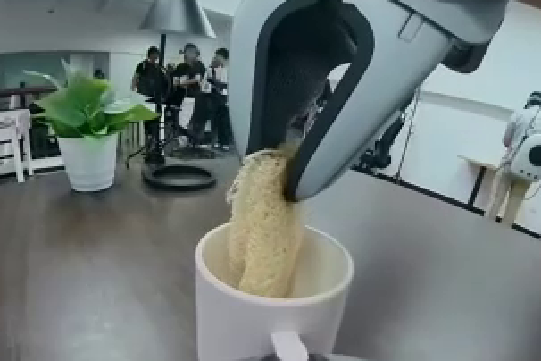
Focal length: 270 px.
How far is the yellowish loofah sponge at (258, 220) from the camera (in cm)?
13.5
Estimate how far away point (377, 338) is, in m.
0.211
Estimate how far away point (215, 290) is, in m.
0.120
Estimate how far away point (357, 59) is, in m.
0.102
